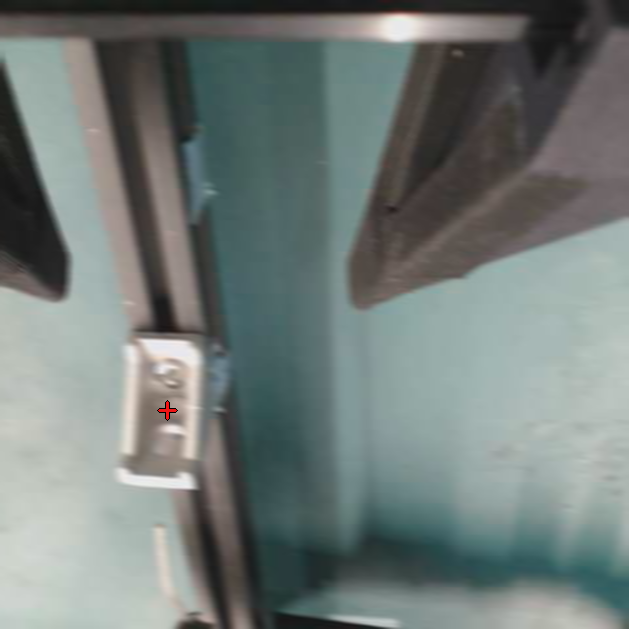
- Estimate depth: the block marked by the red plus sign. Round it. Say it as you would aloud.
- Twenty-two centimetres
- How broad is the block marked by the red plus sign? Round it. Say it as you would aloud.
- Two centimetres
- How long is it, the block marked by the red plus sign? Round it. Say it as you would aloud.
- Four centimetres
